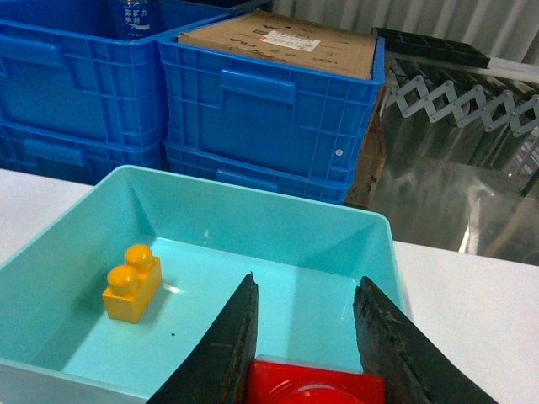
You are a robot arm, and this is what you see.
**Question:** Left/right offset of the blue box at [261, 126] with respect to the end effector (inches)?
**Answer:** It comes to 1.3 inches to the left.

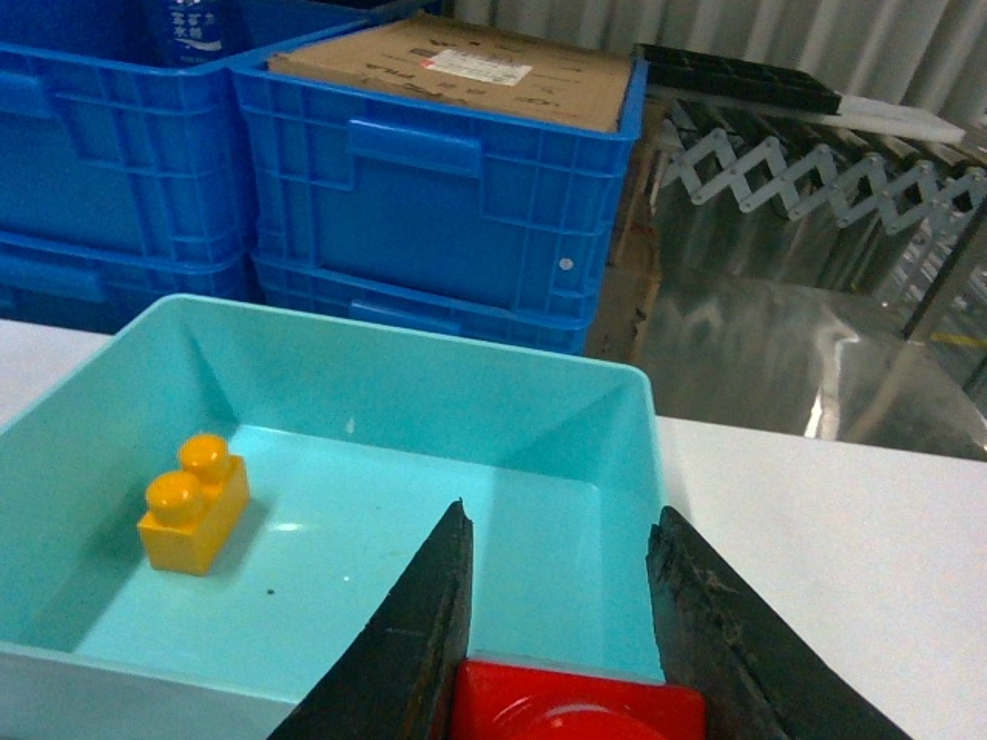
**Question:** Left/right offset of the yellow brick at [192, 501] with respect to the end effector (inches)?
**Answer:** It comes to 6.8 inches to the left.

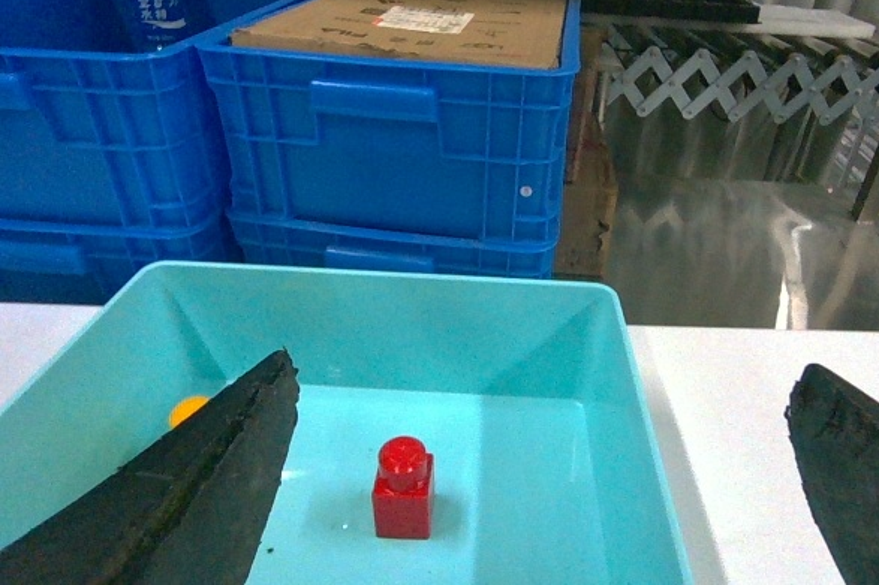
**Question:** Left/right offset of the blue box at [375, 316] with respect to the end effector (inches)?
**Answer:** It comes to 3.5 inches to the left.

